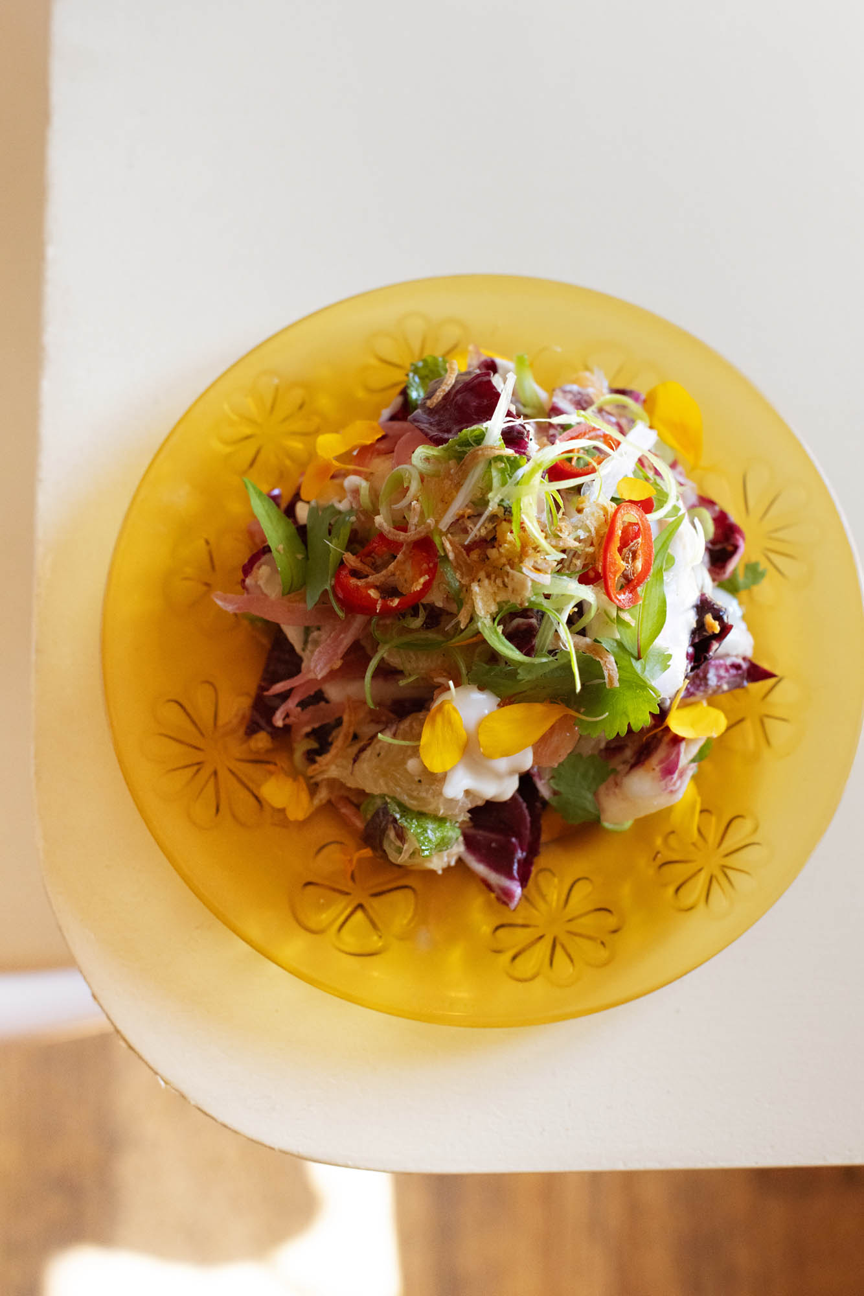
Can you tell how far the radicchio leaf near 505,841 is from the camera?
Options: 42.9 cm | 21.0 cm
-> 42.9 cm
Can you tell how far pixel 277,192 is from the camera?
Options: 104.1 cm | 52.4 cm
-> 52.4 cm
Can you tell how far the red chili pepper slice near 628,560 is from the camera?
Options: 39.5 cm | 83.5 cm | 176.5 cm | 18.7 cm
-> 39.5 cm
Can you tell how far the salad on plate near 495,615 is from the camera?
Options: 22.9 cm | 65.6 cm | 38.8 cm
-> 38.8 cm
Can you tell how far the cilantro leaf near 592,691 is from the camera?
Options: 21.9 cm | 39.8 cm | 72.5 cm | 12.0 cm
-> 39.8 cm
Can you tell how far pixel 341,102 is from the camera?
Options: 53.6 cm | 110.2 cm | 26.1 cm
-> 53.6 cm
